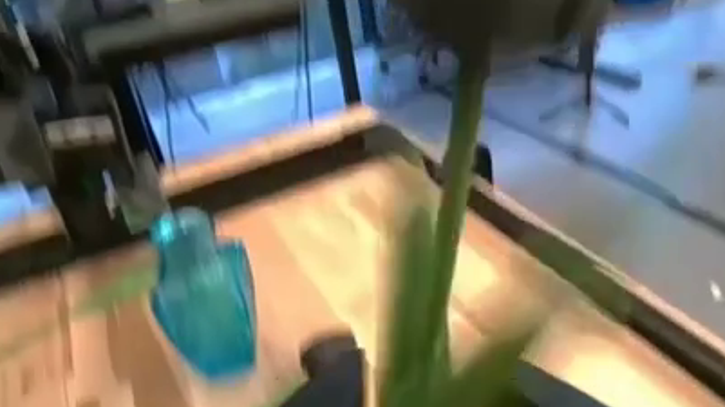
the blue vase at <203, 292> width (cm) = 7
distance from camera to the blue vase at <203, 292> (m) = 0.42
